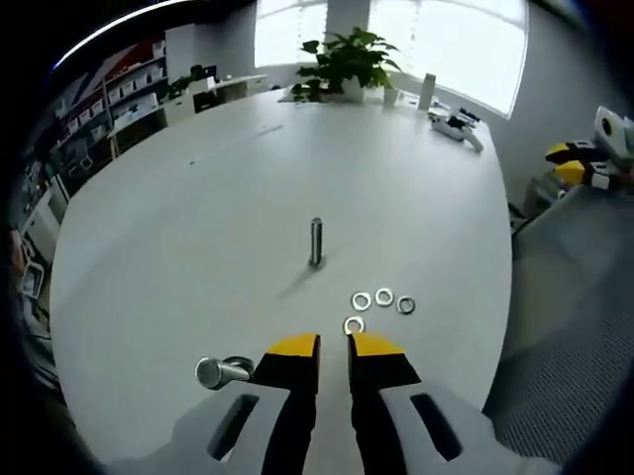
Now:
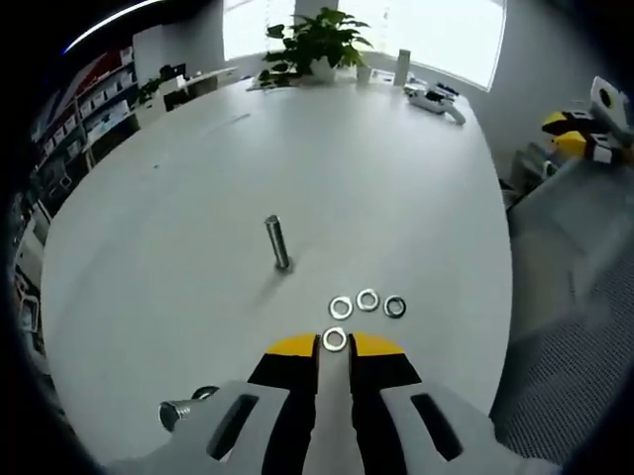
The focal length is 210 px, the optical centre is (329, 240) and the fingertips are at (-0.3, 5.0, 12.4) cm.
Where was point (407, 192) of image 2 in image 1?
[425, 211]
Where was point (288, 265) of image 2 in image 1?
[320, 262]
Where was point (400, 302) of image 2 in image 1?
[410, 302]
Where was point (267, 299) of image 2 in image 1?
[299, 289]
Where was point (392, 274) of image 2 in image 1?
[406, 278]
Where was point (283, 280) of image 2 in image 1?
[313, 275]
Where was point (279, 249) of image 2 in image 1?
[316, 247]
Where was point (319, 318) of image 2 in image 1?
[342, 308]
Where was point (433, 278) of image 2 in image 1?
[440, 285]
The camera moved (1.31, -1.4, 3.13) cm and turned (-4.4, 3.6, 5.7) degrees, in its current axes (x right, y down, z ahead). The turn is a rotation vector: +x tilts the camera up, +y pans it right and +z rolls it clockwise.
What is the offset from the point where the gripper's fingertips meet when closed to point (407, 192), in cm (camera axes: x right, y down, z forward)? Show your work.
Same point in image 1: (425, 211)
Lens distortion: small
With the camera's turn undone = (425, 211) rotated by (4.4, -3.6, -5.7) degrees = (407, 187)
Parallax in y = 187 - 192 = -5 px, too small to triangulate
Depth by eye ≈ 24.9 cm
Right of the camera ≈ 9.9 cm
Down from the camera ≈ -6.1 cm
From the fingertips = (right, down, depth) - fingertips = (9.9, -6.1, 24.9) - (-0.3, 5.0, 12.4) = (10.2, -11.1, 12.5) cm
Would the fingertips close on that exact spot? no
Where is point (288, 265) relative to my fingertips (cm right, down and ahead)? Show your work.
Same point in image 1: (320, 262)
Lens distortion: small
With the camera's turn undone = (320, 262) rotated by (4.4, -3.6, -5.7) degrees = (308, 247)
Parallax in x = 308 - 288 = 20 px
Pixels from centre = 308 - 329 = -21 px
Depth = (focal length * move right - pixels from centre * move ahead) / parallax = (210 * 1.31 - (-21) * 3.13) / 20 = (275.1 - (-65.73)) / 20 = 340.83 / 20 = 17.0 cm
Right of the camera = (x - centre x) * depth / focal length = (288 - 329) * 17.0 / 210 = -3.3 cm
Down from the camera = (y - centre y) * depth / focal length = (265 - 240) * 17.0 / 210 = 2.0 cm
From the fingertips = (right, down, depth) - fingertips = (-3.3, 2.0, 17.0) - (-0.3, 5.0, 12.4) = (-3.0, -3.0, 4.6) cm
Would the fingertips close on that exact spot? no
